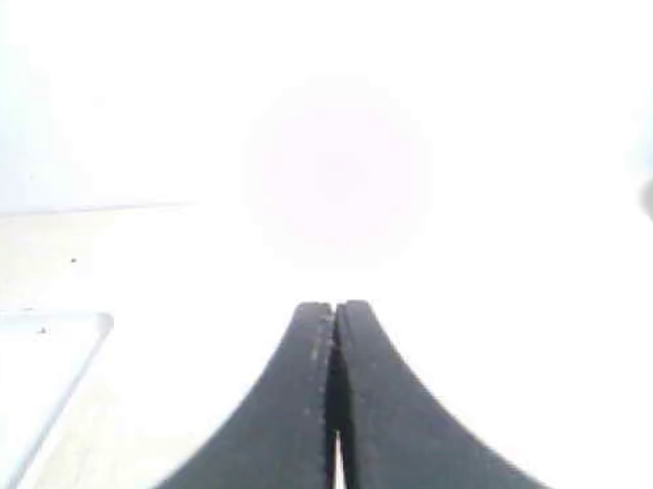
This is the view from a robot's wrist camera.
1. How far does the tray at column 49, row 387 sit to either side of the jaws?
18.5 cm left
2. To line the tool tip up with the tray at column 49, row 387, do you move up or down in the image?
down
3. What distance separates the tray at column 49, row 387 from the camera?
44.8 cm
